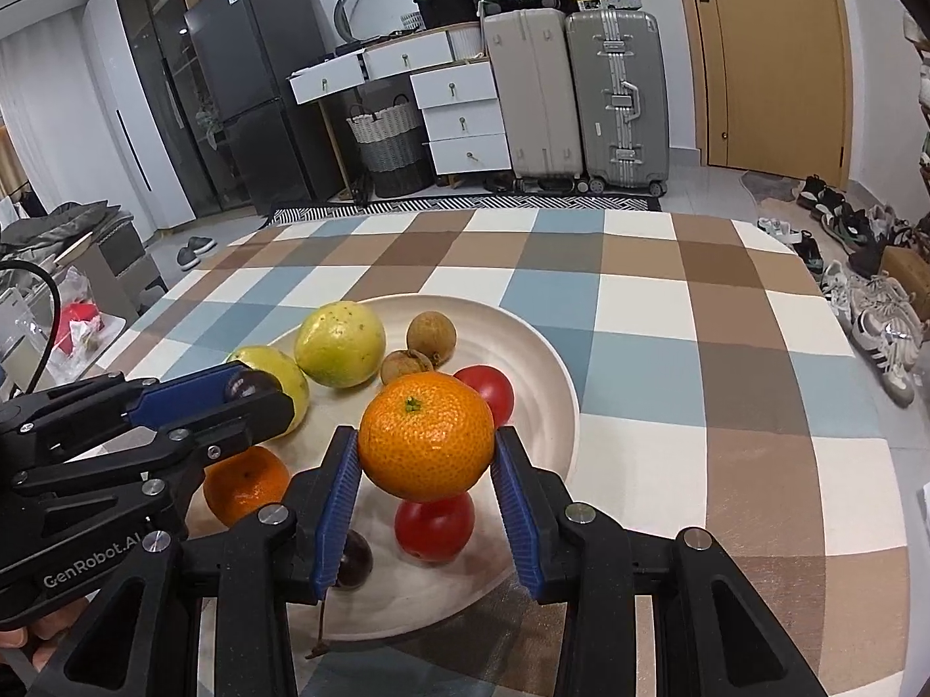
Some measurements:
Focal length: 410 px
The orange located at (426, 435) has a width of four centimetres.
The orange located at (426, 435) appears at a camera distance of eleven centimetres.
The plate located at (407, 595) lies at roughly thirteen centimetres from the camera.
